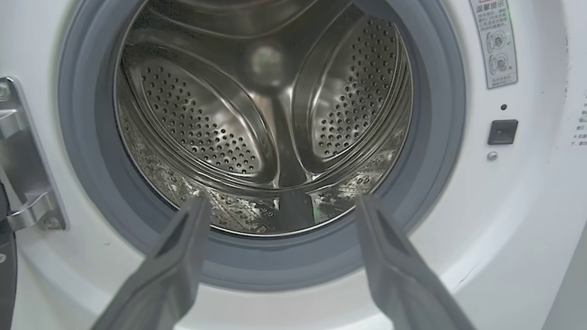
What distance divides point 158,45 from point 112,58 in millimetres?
408

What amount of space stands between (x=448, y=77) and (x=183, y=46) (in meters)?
0.532

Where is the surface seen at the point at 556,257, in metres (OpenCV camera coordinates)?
(0.262, 0.092, 0.357)

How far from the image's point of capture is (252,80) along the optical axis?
2.472ft

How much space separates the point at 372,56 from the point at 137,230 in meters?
0.555

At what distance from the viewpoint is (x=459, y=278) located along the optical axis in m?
0.367

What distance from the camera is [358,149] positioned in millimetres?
745

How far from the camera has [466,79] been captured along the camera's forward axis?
11.86 inches

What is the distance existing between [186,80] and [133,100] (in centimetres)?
10.3

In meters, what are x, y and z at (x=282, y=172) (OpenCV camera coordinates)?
(-0.022, 0.016, 0.772)

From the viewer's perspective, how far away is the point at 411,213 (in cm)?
35.0

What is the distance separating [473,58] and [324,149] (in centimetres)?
49.4

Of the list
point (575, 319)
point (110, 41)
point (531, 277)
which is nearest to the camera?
point (110, 41)

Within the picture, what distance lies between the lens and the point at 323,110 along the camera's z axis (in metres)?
0.772

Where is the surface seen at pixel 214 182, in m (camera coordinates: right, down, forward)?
(-0.159, 0.035, 0.746)

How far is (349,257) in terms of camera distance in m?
0.367

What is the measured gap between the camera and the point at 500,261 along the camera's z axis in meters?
0.354

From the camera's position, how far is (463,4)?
27.5cm

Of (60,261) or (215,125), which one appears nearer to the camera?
(60,261)

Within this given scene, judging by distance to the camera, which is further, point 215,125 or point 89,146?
point 215,125

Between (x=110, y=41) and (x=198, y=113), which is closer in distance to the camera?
(x=110, y=41)

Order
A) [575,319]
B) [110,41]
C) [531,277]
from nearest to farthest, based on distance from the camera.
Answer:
[110,41]
[531,277]
[575,319]

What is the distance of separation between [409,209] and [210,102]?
49.0 centimetres
